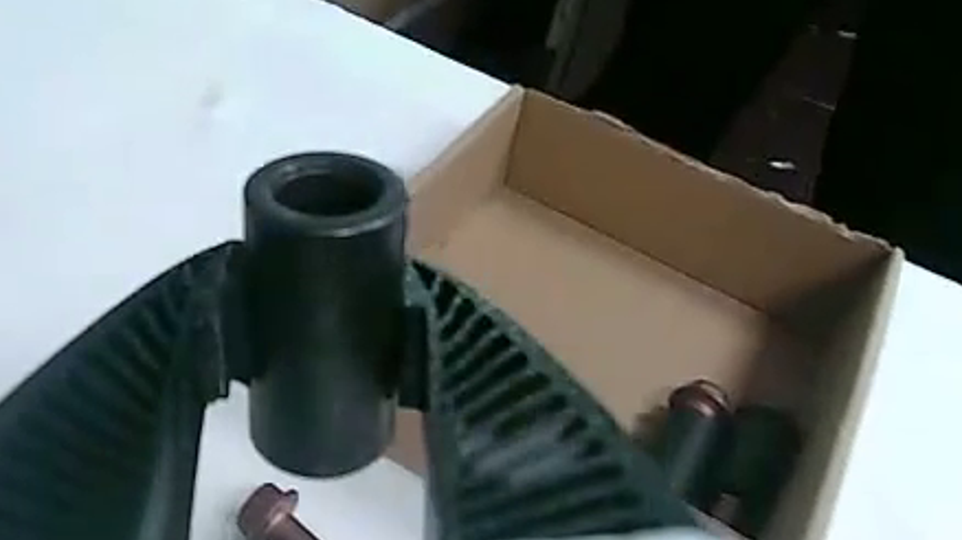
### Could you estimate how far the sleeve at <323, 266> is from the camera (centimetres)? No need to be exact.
Maybe 12 centimetres.

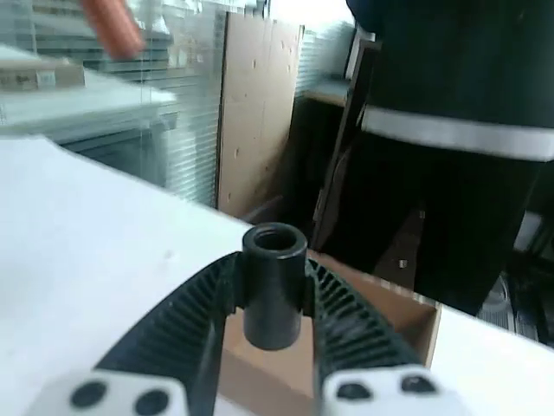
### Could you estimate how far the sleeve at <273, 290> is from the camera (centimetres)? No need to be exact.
Maybe 12 centimetres.

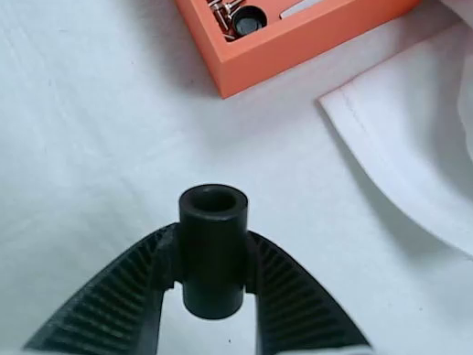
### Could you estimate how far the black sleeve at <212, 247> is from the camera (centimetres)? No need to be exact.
Maybe 12 centimetres.

